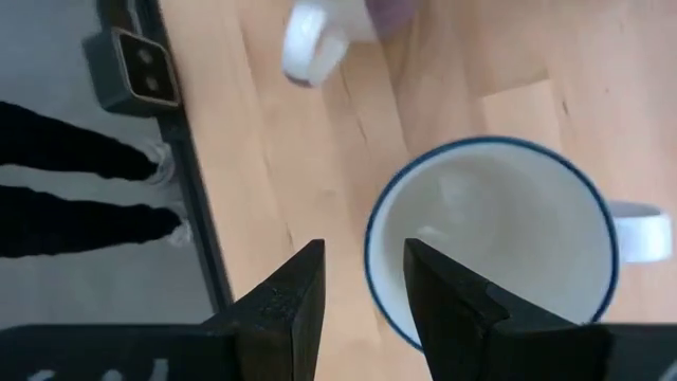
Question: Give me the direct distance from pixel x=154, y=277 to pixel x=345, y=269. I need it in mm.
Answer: Around 1133 mm.

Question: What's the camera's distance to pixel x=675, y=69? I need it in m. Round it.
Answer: Around 0.19 m.

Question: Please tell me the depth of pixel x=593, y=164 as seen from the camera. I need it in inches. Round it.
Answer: Around 8 in.

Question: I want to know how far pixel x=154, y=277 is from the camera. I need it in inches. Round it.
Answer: Around 46 in.

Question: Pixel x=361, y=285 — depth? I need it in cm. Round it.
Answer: Around 24 cm.

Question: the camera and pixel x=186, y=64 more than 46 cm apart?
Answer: Nope.

